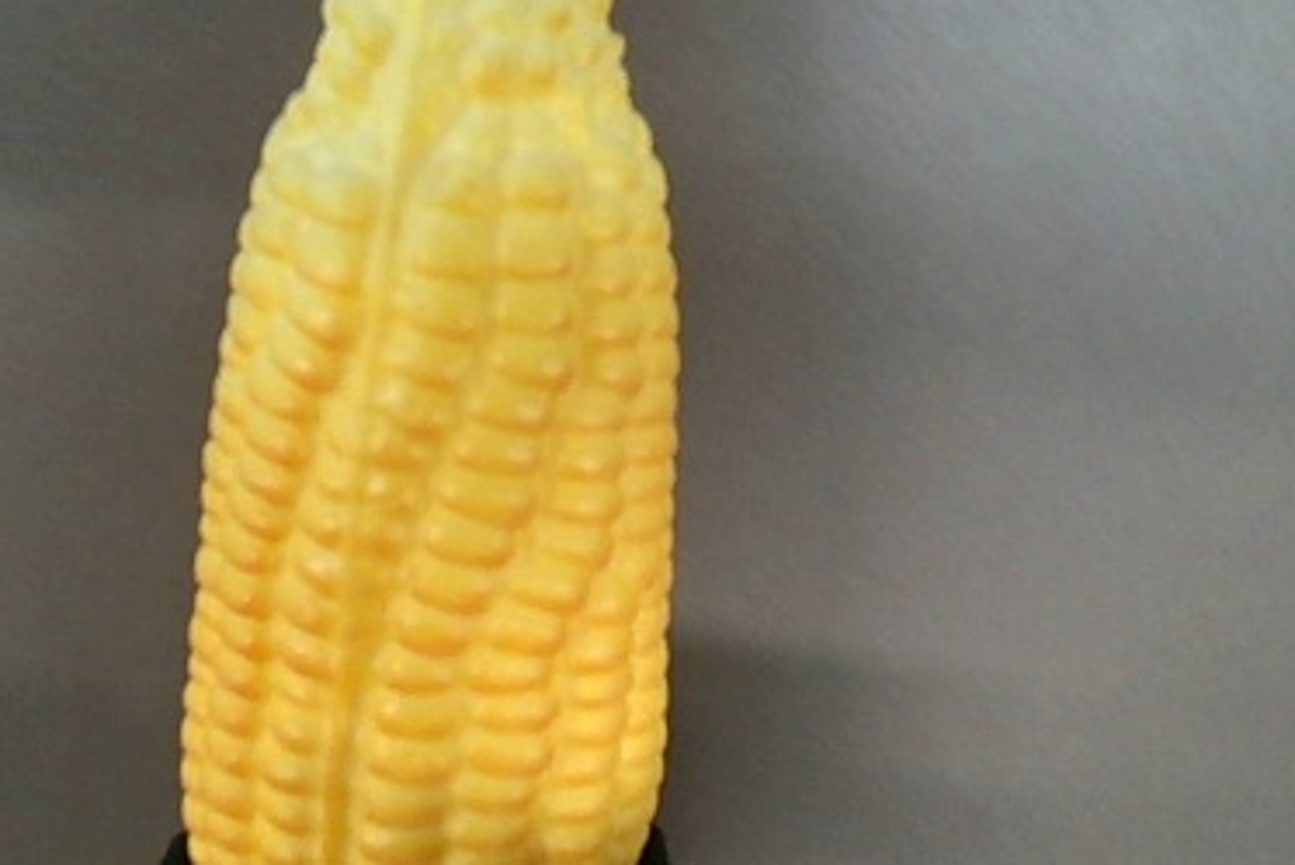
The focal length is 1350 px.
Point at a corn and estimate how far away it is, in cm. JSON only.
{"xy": [425, 693], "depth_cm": 11.0}
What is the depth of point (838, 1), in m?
0.13
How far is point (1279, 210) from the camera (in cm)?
13.5
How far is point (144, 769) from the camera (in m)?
0.17
